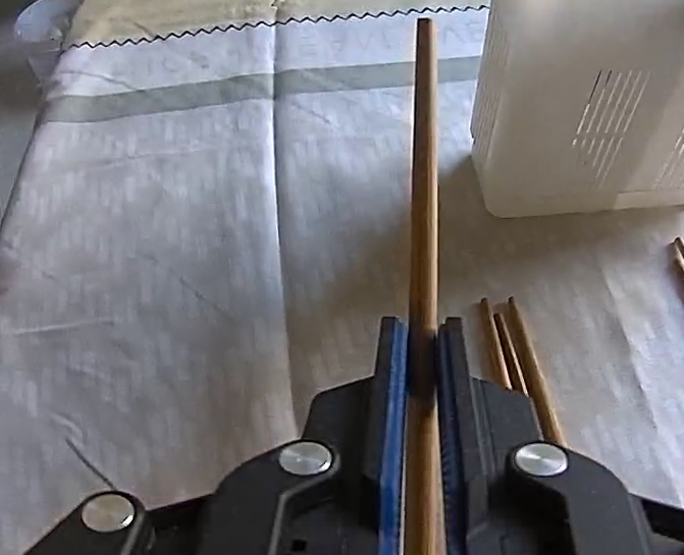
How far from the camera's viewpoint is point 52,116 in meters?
0.334

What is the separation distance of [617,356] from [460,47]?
21.8 centimetres

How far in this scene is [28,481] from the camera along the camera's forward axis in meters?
0.227

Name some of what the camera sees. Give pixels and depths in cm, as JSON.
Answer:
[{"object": "white slotted utensil holder", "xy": [648, 48], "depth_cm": 20.2}, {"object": "clothed table", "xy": [179, 231], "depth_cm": 29.3}, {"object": "pale bamboo chopstick", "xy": [424, 170], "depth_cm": 14.4}]

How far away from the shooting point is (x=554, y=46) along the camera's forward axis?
20.3 centimetres

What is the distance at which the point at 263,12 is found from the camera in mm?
389

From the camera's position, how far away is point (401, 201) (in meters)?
0.301

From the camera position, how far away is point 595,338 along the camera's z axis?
259 mm

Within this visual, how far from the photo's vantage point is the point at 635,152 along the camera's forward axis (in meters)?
0.255

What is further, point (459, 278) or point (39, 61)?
point (39, 61)

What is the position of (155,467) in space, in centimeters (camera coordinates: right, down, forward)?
(-7.4, 7.6, 23.2)

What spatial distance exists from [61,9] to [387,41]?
130.5 cm

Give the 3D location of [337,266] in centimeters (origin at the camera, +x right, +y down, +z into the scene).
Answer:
(-0.2, -0.5, 28.2)

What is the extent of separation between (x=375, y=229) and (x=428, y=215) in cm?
15.4

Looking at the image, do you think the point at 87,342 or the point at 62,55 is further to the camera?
the point at 62,55

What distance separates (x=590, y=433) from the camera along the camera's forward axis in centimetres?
23.6

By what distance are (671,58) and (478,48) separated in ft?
0.582

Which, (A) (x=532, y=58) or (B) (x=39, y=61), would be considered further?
(B) (x=39, y=61)
